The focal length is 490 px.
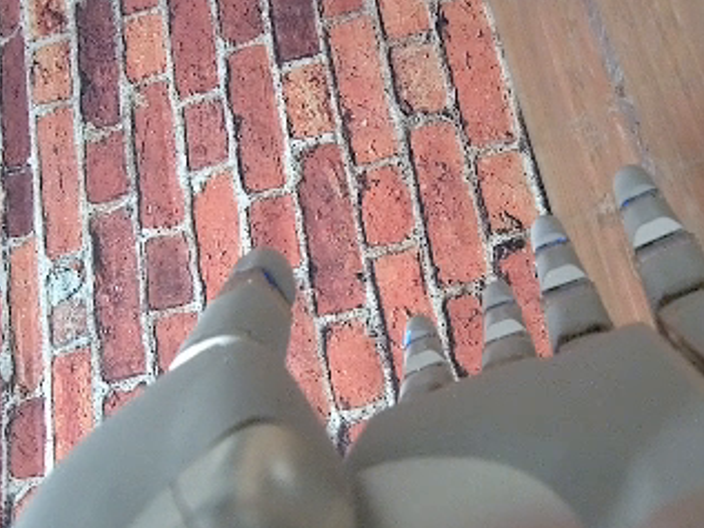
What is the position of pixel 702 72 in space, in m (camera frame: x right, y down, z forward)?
(0.141, -0.071, 0.175)

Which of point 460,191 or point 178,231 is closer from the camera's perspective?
point 460,191

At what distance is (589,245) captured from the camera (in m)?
0.395

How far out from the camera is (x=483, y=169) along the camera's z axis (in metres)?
0.545

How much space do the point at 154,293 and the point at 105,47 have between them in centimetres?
32.8

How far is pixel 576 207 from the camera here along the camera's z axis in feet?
1.336

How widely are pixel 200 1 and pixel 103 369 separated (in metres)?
0.448

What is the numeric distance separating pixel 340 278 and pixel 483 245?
0.165 m

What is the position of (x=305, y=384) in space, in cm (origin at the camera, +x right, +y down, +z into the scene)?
(-4.6, 12.2, 56.8)

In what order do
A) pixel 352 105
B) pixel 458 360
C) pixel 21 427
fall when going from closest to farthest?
pixel 458 360, pixel 352 105, pixel 21 427

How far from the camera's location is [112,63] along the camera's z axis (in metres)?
0.715

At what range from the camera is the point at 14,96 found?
75.6 cm

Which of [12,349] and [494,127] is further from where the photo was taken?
[12,349]

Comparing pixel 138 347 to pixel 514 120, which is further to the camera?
pixel 138 347

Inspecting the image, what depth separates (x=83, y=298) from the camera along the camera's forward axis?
2.194ft

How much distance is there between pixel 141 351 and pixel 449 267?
373mm

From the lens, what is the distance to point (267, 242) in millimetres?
606

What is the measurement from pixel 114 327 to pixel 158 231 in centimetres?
11.5

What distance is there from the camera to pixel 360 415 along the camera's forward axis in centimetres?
54.5

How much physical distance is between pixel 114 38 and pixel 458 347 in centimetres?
59.7

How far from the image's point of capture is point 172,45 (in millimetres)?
692

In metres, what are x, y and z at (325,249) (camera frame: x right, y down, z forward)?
(-0.026, -0.016, 0.584)

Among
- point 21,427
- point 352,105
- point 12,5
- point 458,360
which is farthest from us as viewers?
point 12,5
